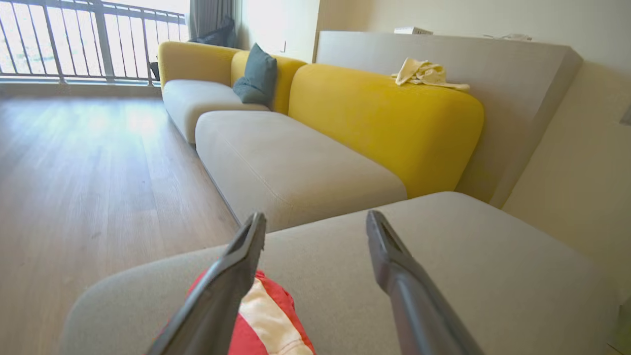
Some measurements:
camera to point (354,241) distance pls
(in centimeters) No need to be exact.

52 centimeters

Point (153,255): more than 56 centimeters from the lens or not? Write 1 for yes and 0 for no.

1

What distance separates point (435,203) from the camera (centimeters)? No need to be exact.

73 centimeters

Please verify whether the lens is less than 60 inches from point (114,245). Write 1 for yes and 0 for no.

1

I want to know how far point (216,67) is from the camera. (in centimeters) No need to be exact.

218 centimeters

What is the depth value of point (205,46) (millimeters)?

2111 millimeters

